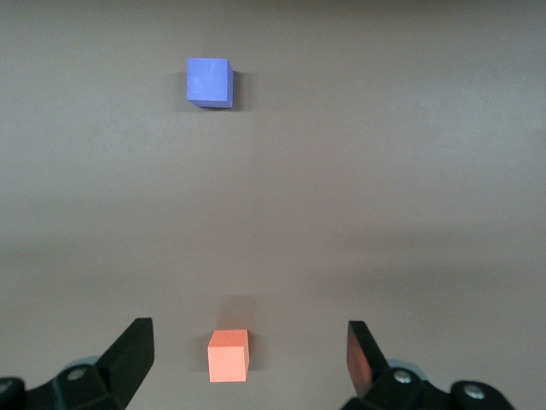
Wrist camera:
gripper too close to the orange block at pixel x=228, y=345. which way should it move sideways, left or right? right
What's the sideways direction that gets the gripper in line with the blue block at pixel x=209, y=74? left
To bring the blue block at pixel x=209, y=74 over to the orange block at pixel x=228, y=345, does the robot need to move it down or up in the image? down
